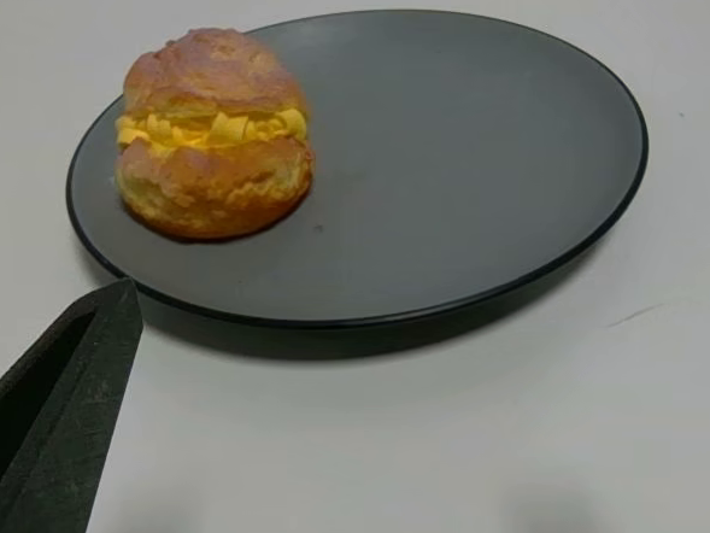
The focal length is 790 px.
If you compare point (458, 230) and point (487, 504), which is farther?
point (458, 230)

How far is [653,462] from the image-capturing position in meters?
0.224

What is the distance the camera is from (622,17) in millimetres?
454

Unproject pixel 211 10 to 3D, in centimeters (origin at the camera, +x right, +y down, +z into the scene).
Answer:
(-9.1, -16.2, 51.8)

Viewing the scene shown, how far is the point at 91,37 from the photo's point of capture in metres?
0.499

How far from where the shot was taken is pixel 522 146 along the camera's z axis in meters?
0.334

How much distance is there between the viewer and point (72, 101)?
43.3cm

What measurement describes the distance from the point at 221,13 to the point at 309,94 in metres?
0.157

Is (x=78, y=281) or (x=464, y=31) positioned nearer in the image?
(x=78, y=281)

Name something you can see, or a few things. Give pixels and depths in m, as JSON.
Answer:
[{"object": "plate", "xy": [461, 164], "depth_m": 0.333}]

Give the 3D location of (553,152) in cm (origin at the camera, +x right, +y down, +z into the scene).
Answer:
(8.1, -4.6, 32.5)

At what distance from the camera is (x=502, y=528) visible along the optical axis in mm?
212

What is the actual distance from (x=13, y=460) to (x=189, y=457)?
0.150 metres

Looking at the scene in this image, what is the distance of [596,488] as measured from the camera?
21.9cm

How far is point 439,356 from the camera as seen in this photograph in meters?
0.264

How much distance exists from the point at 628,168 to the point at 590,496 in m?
0.130

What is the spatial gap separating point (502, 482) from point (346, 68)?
24.8 cm

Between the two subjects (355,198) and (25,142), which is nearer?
(355,198)
